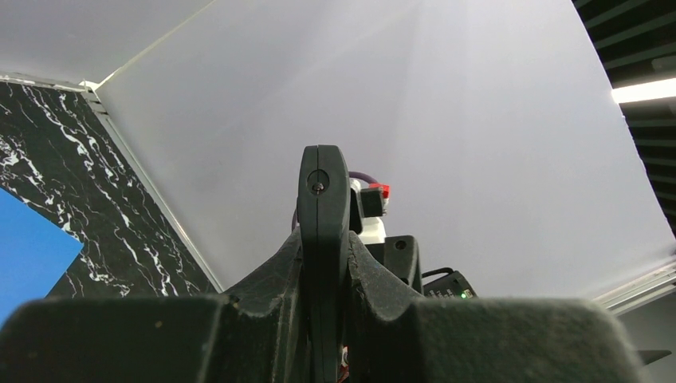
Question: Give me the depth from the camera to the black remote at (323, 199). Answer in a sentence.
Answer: The black remote at (323, 199) sits about 89 mm away.

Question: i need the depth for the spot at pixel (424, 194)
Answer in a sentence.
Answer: The depth is 774 mm.

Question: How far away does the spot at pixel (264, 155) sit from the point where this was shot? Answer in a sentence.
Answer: I'd say 805 mm.

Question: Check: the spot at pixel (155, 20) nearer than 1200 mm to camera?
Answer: Yes

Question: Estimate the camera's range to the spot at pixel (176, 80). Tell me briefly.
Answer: About 799 mm.

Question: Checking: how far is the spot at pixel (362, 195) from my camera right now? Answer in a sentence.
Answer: It's roughly 276 mm from the lens.

